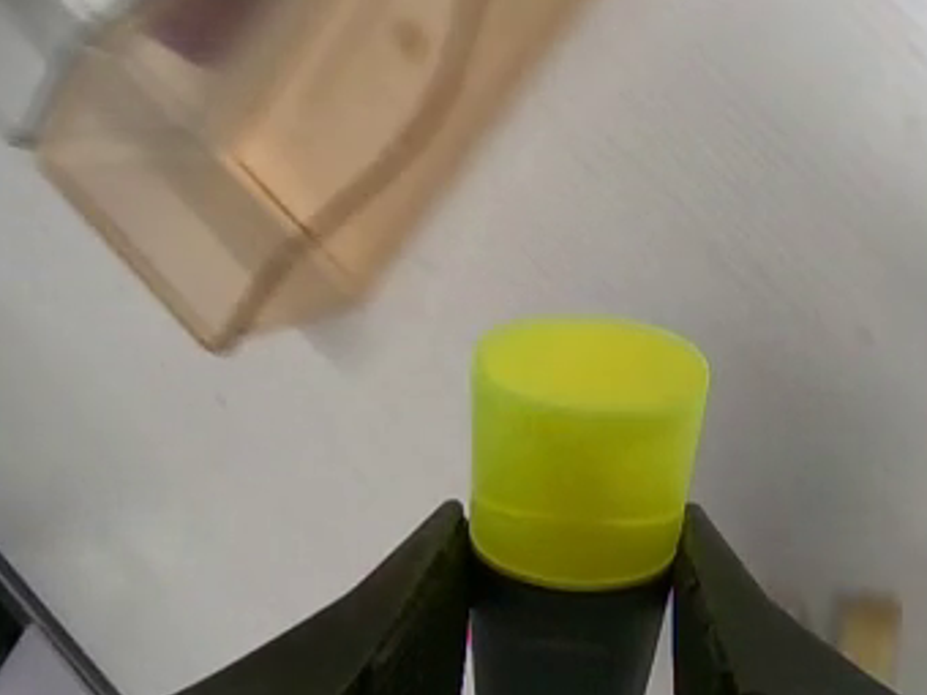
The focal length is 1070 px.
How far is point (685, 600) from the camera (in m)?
0.125
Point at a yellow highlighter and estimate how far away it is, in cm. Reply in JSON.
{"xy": [584, 402], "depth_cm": 11.6}
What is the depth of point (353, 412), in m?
0.351
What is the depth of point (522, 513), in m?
0.125
